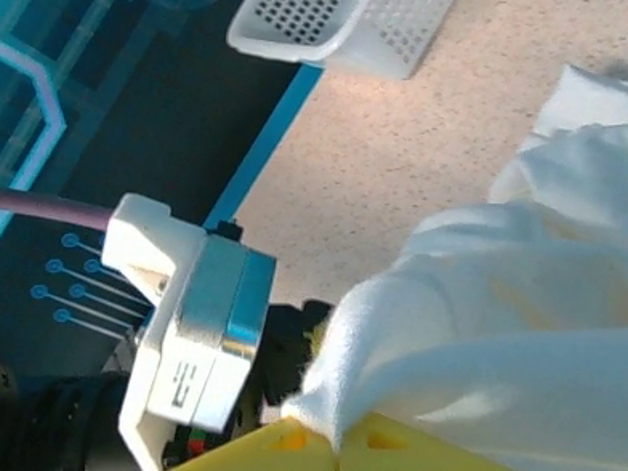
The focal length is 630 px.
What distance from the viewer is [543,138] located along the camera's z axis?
0.43 meters

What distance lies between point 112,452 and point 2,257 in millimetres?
585

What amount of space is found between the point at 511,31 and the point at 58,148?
50.3 centimetres

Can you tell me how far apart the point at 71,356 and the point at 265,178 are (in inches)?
13.58

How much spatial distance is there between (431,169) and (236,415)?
0.35 meters

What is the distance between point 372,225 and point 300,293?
0.10m

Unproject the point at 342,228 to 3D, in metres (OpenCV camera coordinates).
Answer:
(0.026, -0.007, 0.577)

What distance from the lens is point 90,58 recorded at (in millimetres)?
693

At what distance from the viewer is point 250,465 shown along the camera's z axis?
75 mm

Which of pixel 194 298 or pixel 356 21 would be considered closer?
pixel 194 298

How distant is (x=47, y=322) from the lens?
780 millimetres

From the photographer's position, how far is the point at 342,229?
57.5 cm

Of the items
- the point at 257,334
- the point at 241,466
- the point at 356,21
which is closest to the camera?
the point at 241,466

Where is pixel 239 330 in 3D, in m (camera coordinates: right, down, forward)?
(-0.020, 0.025, 0.168)

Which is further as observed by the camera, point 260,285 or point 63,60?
point 63,60

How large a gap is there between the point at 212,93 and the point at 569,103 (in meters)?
0.47

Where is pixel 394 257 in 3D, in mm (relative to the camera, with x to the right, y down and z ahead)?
(65, 17, 505)

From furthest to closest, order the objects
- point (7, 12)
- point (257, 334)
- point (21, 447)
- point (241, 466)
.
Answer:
1. point (7, 12)
2. point (21, 447)
3. point (257, 334)
4. point (241, 466)

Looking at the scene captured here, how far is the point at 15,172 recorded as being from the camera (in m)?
0.70

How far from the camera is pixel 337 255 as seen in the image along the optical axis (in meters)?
0.56

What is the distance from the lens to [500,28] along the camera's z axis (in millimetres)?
526

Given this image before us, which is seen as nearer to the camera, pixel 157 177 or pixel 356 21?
pixel 356 21

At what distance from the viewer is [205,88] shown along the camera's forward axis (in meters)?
0.76
